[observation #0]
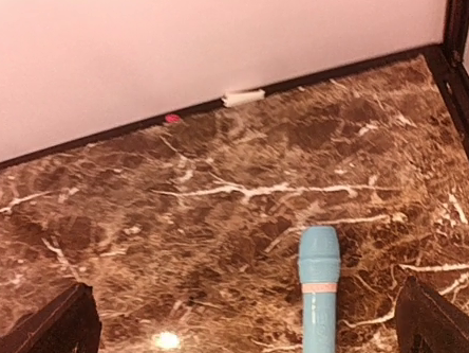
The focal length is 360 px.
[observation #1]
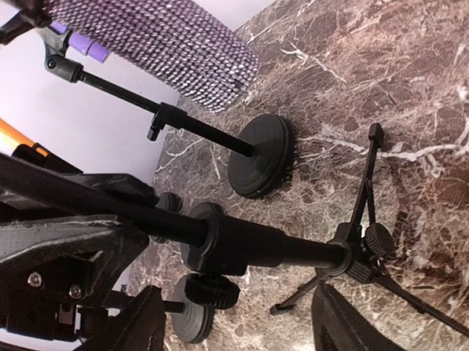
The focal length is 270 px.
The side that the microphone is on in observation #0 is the right.
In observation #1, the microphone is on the left.
